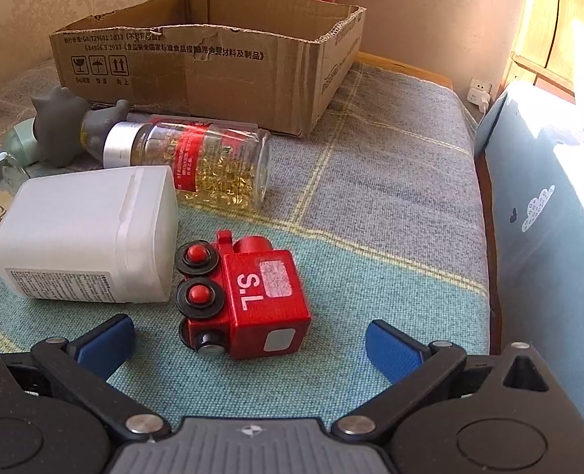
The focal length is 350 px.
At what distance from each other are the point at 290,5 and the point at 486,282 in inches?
15.70

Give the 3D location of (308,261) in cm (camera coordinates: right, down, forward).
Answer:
(0.8, 1.2, 18.5)

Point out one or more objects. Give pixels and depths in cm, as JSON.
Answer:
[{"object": "red toy train", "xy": [249, 292], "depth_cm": 13.4}, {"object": "open cardboard box", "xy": [214, 61], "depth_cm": 22.8}, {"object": "white plastic container", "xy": [89, 235], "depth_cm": 12.9}, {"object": "capsule bottle", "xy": [195, 158], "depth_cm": 17.4}]

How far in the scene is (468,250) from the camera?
20.3cm

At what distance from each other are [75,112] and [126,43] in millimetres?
79

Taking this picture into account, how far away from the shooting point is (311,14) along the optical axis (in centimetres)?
39.5

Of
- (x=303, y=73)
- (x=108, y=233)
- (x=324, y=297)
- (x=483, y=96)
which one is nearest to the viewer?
(x=108, y=233)

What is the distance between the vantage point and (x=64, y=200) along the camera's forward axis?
0.463ft

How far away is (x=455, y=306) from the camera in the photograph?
0.174 meters

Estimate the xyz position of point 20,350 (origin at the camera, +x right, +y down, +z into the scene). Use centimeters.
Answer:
(-12.5, 5.4, 12.6)

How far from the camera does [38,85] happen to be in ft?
1.027

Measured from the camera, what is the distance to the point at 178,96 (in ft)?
0.840

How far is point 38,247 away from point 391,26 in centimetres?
137.7

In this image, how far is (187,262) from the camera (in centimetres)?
13.9

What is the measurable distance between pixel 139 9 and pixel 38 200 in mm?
329

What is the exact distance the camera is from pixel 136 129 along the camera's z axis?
183 millimetres

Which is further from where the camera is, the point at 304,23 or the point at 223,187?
the point at 304,23

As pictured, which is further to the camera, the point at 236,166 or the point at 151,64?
the point at 151,64
